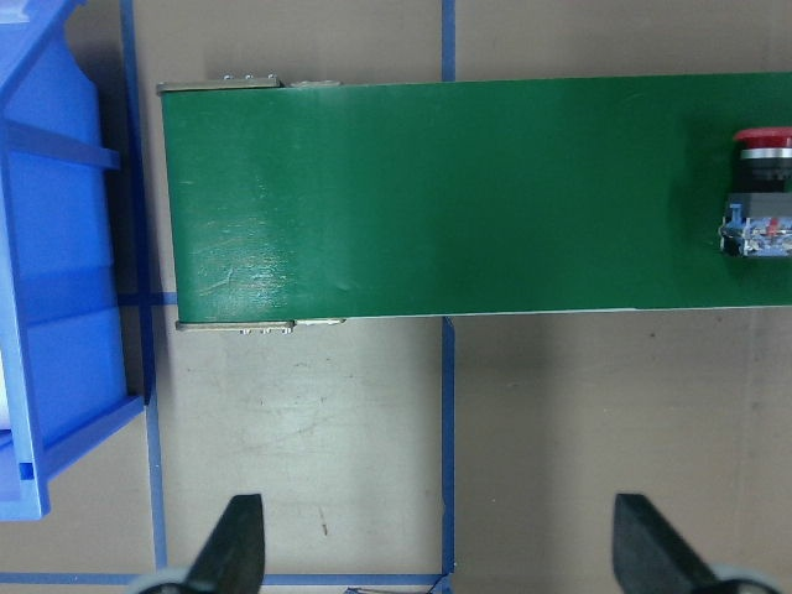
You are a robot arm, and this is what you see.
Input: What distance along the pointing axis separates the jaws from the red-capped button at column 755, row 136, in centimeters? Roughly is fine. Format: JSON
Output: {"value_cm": 22}
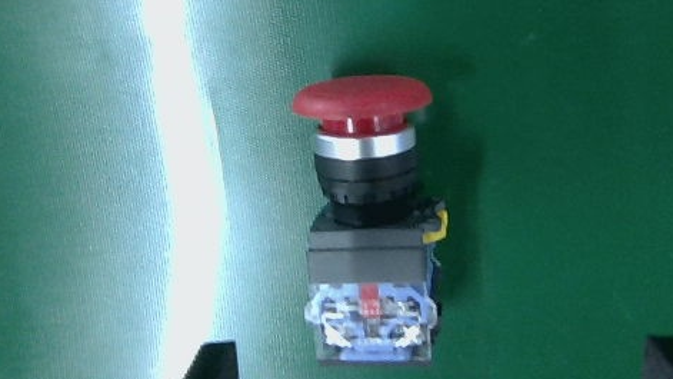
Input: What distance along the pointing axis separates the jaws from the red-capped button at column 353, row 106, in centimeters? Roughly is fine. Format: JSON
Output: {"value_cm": 2}
